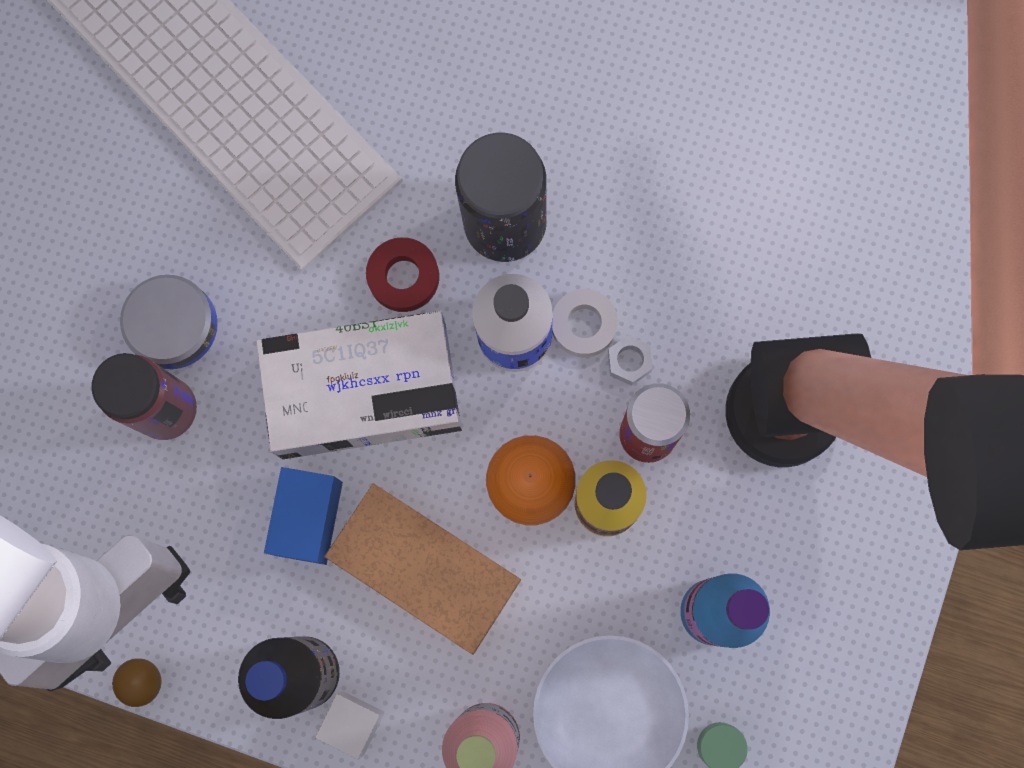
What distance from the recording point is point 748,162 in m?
1.356

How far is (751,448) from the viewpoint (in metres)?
1.277

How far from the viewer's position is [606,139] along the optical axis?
136.4 centimetres

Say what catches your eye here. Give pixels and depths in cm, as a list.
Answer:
- keyboard (241, 115): 135.9 cm
- block (303, 515): 125.4 cm

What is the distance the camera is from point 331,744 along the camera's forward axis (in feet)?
4.047

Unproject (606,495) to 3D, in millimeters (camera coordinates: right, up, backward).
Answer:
(78, -92, -1171)

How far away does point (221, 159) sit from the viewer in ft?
4.435

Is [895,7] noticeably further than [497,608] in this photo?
Yes

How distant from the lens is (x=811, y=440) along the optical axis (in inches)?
50.20

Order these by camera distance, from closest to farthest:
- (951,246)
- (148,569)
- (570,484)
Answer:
(148,569)
(570,484)
(951,246)

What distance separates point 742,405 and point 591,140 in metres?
0.298

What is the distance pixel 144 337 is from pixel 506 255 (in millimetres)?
343

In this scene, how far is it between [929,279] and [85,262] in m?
0.802

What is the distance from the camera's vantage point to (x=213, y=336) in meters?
1.329

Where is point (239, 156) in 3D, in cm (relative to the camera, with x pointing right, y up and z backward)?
(-26.1, 21.8, -135.5)

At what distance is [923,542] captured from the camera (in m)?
1.292

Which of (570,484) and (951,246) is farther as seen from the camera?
(951,246)

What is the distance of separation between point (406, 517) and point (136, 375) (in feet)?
0.879
